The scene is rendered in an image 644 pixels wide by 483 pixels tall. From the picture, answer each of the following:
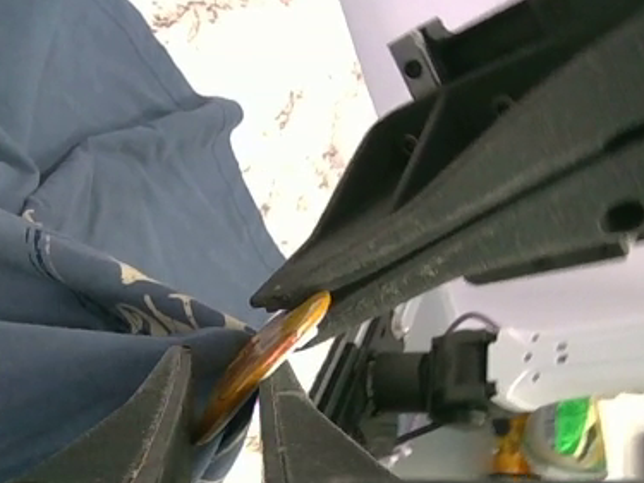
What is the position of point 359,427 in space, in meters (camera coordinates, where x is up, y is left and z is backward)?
(-0.179, -0.036, -0.647)

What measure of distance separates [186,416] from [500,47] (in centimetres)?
13.9

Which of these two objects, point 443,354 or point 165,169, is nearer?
point 165,169

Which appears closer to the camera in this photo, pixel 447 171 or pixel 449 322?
pixel 447 171

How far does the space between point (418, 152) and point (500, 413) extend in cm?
48.8

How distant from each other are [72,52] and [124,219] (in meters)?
0.099

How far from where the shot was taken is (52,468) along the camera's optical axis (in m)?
0.078

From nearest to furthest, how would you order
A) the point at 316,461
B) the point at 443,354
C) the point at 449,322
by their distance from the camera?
the point at 316,461 → the point at 443,354 → the point at 449,322

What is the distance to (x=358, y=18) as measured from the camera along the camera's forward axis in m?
0.789

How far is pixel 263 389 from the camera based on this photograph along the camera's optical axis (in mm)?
115

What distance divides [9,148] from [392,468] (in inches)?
21.69

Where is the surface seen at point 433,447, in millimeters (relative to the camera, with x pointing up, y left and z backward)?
(-262, -140, -858)

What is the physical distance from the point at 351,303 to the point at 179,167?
1.038 ft

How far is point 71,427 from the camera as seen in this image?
0.523ft

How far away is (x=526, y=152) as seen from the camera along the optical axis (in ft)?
0.498

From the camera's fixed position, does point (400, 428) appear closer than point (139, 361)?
No

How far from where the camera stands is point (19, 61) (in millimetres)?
332

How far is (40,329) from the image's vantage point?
0.170 metres

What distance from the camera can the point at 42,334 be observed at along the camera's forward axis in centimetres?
16.9

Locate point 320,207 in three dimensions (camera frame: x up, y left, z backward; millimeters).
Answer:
(32, 3, -647)

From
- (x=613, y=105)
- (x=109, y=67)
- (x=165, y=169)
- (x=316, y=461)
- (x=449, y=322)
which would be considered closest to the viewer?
(x=316, y=461)

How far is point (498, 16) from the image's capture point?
192mm

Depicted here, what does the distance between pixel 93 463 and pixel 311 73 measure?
0.612 meters
